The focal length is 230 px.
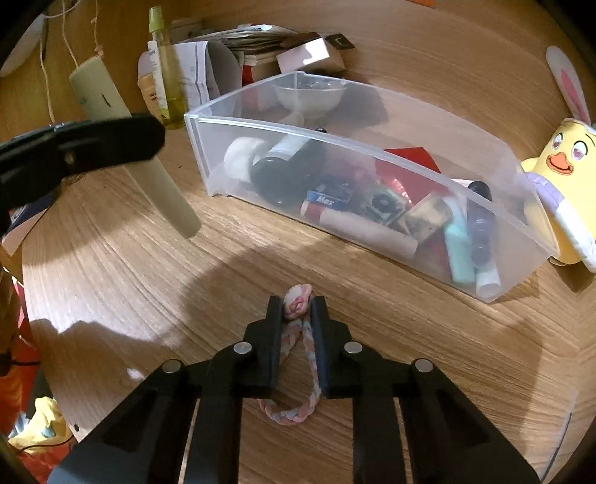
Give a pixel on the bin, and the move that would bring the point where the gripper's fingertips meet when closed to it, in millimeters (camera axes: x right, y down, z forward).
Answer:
(373, 129), offset (87, -169, 92)

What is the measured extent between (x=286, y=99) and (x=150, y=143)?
20.0 cm

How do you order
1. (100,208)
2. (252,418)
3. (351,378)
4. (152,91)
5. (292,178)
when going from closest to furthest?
(351,378), (252,418), (292,178), (100,208), (152,91)

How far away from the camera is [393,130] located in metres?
0.211

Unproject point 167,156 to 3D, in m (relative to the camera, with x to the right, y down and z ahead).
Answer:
(-0.158, -0.114, 0.241)

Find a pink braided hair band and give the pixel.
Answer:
[297,303]

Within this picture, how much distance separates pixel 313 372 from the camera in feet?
0.351

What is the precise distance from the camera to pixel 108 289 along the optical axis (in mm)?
132

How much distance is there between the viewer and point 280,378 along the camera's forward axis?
10.5 cm

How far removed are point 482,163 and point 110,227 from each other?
389 mm

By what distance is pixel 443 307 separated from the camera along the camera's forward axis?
0.413 feet

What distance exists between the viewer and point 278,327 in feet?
0.306

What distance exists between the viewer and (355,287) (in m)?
0.137

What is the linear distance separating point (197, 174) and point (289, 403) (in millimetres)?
213

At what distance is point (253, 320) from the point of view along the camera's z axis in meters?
0.125

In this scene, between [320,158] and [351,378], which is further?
[320,158]

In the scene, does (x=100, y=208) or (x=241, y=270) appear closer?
(x=241, y=270)

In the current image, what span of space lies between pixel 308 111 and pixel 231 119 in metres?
0.164

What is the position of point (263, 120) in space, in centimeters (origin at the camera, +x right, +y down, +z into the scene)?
(-3.0, -12.6, 20.2)
